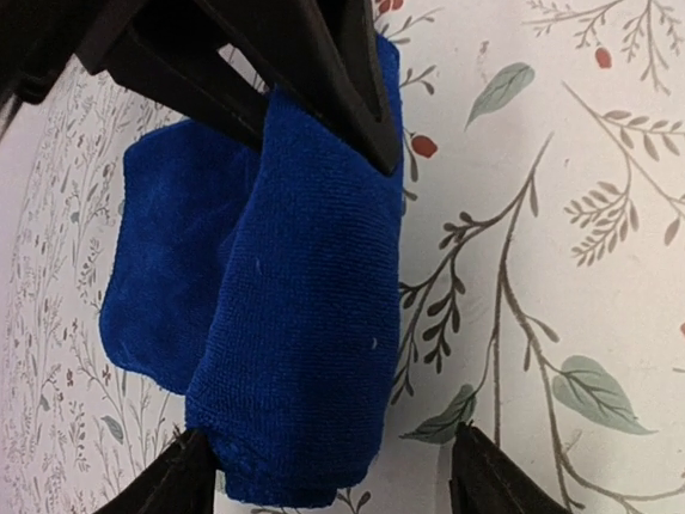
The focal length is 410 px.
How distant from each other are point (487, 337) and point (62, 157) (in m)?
0.466

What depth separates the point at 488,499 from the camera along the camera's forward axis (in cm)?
7.0

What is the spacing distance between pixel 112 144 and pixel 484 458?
0.334 m

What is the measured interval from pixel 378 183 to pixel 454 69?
6.2 cm

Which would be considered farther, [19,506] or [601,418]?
[19,506]

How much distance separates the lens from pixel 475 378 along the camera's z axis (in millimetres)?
114

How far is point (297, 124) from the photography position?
0.321 feet

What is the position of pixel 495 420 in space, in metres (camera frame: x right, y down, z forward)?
(0.045, 0.048, 0.107)

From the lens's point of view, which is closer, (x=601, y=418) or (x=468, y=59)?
(x=601, y=418)

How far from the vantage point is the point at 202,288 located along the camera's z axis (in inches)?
6.73

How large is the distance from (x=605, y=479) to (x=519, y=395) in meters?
0.037

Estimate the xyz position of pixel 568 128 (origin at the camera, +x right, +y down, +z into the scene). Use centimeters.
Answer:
(7.0, -3.9, 10.8)

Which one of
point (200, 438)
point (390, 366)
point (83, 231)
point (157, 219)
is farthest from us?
point (83, 231)

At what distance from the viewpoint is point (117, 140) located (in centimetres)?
28.4

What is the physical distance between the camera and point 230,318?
9.4 cm

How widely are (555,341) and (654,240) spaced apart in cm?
4.0

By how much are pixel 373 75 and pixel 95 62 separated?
7.9 cm

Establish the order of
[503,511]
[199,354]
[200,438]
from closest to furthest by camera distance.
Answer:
[503,511], [200,438], [199,354]

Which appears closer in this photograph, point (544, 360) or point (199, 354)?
point (544, 360)

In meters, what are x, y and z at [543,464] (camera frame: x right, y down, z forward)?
(0.057, 0.059, 0.097)

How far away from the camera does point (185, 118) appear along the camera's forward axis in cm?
22.4

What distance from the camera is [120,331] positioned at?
0.663ft

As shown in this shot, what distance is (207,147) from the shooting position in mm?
188
